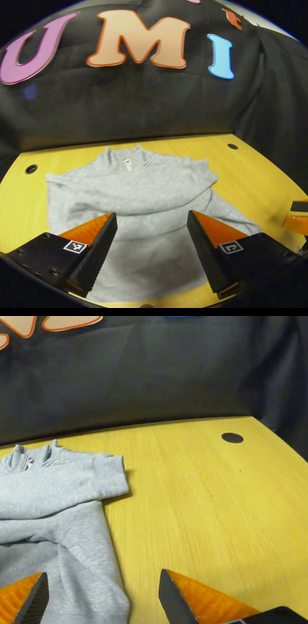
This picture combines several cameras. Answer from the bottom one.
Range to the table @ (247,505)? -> Around 33 centimeters.
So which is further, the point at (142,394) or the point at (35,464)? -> The point at (142,394).
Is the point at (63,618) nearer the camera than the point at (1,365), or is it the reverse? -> The point at (63,618).
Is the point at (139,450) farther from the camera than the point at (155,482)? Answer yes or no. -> Yes.
